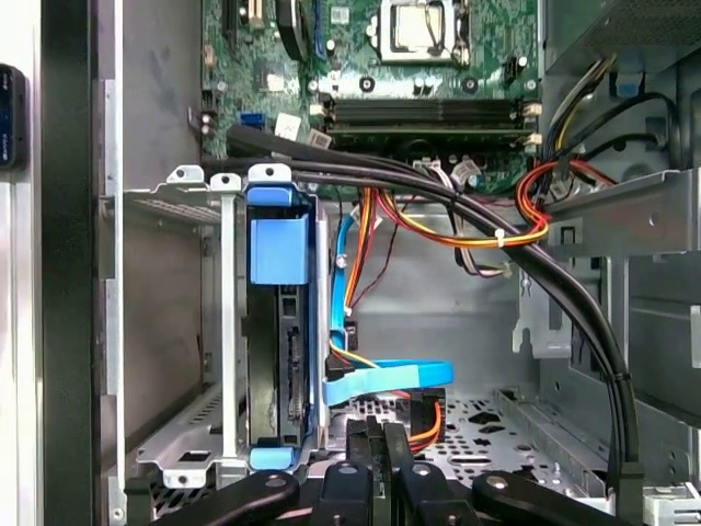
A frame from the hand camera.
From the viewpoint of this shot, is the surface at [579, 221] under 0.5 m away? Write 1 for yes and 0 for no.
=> 1
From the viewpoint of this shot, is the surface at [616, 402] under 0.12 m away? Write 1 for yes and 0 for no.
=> 0
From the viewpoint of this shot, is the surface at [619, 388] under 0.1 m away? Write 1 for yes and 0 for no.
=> 0
